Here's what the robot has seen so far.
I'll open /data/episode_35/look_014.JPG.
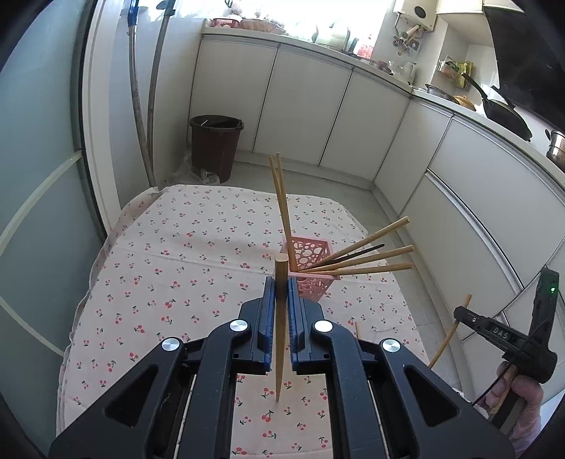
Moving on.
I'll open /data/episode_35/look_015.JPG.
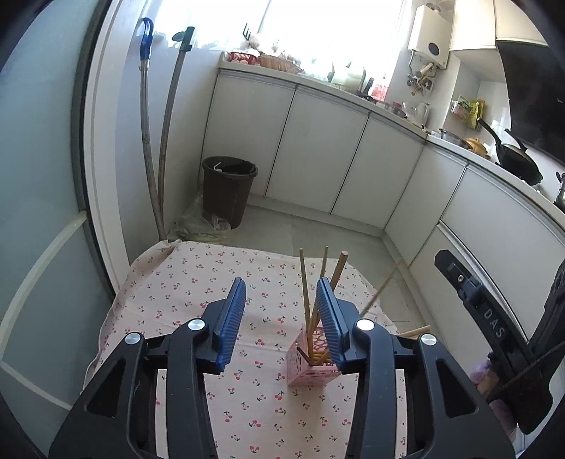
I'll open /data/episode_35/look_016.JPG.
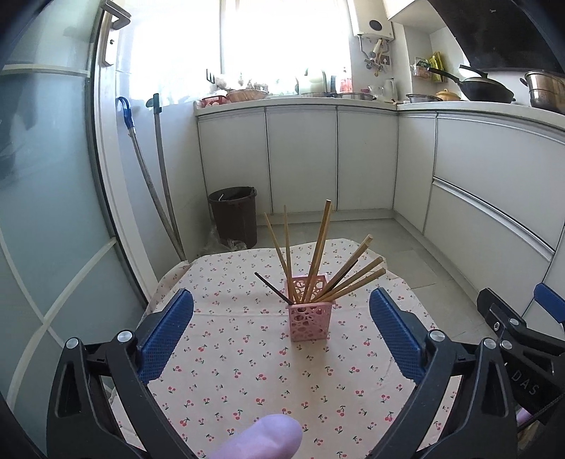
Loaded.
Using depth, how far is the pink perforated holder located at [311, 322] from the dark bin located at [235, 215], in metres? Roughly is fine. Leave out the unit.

0.80

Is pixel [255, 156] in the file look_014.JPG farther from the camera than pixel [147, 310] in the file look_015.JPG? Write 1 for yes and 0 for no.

1

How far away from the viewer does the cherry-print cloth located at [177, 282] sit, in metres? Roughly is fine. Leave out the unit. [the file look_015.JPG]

0.41

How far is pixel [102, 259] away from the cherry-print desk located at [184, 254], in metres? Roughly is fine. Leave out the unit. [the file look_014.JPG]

0.17

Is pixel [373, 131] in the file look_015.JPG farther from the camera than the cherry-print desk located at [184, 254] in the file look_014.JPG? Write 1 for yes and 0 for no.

1

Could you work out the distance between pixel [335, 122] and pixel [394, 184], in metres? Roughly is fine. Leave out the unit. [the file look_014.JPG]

0.49

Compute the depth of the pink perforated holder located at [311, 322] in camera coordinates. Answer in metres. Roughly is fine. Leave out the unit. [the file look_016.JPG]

0.33

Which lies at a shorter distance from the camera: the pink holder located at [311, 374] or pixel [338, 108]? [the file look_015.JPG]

pink holder located at [311, 374]

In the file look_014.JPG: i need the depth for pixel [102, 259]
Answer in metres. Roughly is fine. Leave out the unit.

0.30

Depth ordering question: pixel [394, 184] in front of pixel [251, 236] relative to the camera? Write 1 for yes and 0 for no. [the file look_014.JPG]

0

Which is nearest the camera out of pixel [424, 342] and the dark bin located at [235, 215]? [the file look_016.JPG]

pixel [424, 342]

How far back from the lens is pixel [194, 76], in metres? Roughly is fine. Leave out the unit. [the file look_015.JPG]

0.64

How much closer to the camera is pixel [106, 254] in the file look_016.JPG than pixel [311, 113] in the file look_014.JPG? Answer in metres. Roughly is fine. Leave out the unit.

0.71

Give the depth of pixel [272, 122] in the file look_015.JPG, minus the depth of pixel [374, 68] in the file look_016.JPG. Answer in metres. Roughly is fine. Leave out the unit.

-0.34

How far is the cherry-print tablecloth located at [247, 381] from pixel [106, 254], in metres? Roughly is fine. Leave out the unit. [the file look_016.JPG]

0.37

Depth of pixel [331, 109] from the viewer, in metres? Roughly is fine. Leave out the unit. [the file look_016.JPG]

1.07

